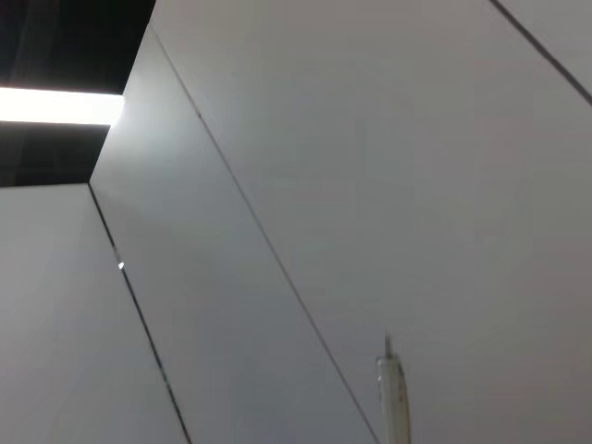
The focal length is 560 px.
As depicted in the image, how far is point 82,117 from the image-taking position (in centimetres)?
164.8

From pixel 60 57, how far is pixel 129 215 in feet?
6.53

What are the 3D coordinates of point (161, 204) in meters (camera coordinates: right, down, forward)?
(-0.250, -0.033, 0.996)

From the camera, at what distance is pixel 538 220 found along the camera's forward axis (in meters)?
0.49

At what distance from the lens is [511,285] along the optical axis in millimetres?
515

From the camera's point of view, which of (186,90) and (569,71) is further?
(186,90)

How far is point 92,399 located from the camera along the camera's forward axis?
92.5cm

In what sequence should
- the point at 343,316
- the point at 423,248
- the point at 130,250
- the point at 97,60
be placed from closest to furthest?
the point at 423,248 < the point at 343,316 < the point at 130,250 < the point at 97,60

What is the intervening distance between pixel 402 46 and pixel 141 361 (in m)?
0.72

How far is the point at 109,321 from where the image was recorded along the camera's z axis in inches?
40.71

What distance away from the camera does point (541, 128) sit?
487 millimetres

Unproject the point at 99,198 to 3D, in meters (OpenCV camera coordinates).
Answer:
(-0.431, -0.053, 1.198)

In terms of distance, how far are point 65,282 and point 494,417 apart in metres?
0.81

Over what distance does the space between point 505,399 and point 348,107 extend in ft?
1.14

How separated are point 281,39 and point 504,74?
32.0 centimetres

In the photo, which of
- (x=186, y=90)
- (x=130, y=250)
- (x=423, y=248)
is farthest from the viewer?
(x=130, y=250)

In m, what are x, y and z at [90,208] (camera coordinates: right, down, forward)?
(-0.450, -0.032, 1.198)

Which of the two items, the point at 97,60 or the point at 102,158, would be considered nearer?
the point at 102,158

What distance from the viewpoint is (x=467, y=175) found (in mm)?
542

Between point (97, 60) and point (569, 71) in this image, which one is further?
point (97, 60)

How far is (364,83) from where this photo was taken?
62.7 centimetres

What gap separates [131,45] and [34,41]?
467 mm

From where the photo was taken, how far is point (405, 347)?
610 millimetres
